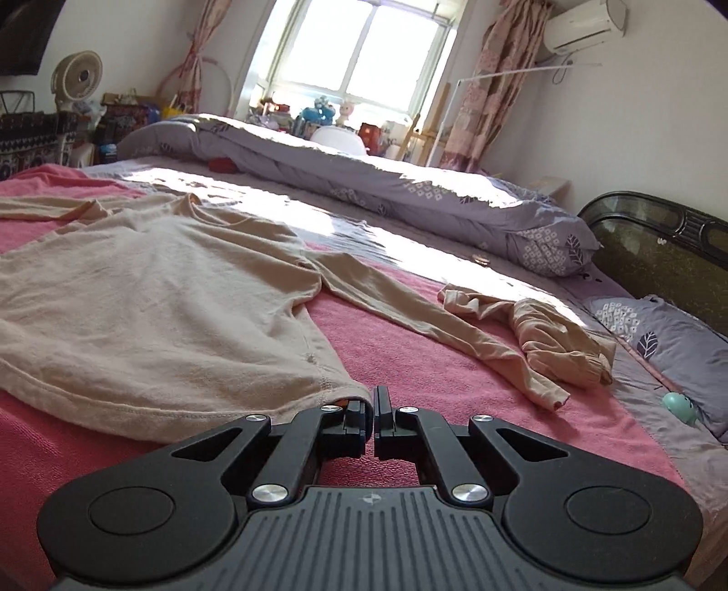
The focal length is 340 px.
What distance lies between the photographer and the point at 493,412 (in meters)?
0.28

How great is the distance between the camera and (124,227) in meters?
0.36

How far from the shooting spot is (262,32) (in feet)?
5.91

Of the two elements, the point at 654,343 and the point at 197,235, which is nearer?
the point at 197,235

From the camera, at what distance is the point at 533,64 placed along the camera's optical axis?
1814mm

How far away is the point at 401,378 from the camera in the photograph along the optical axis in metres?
0.29

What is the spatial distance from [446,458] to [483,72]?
2.62 metres

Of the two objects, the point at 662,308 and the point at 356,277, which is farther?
the point at 662,308

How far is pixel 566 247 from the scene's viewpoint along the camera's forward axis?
3.472 ft

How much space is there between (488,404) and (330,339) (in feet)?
0.51

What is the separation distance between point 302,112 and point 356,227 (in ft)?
8.04

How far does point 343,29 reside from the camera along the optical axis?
2.35 meters

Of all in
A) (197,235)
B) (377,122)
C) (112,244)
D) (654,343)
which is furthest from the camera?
(377,122)

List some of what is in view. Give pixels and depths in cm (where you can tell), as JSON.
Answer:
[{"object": "small teal toy", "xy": [678, 405]}, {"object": "shirt", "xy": [150, 291], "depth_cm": 25.2}, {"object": "crumpled beige garment", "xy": [546, 337], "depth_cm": 41.9}]

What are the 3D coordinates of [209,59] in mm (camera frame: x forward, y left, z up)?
(1817, 1222, 1931)

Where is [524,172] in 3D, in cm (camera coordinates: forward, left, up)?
(209.9, -109.4, 100.5)

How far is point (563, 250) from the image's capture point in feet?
3.50

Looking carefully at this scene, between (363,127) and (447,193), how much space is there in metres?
1.64
